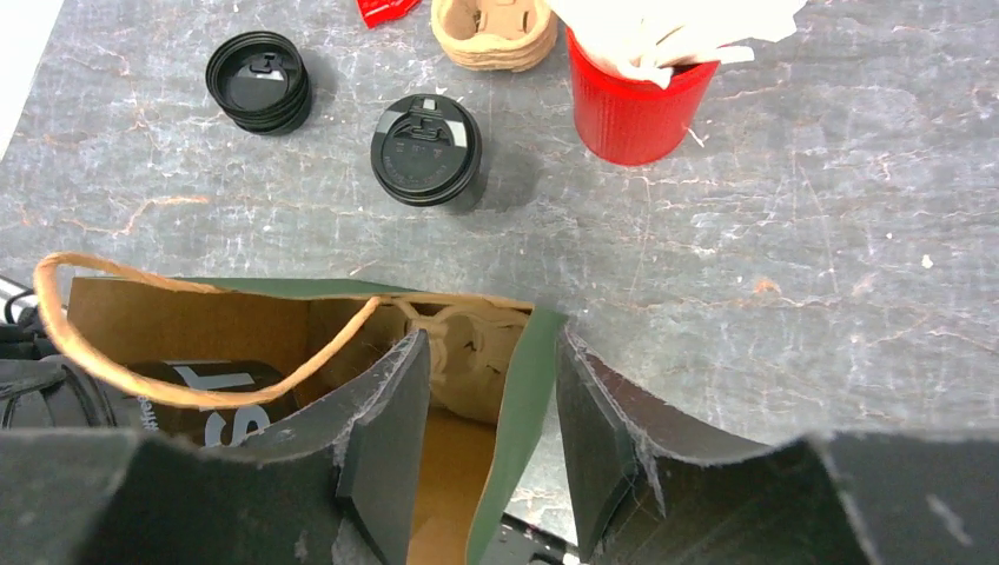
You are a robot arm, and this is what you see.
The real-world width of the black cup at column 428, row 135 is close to 3.4in.
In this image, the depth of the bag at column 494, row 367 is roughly 17.3in.
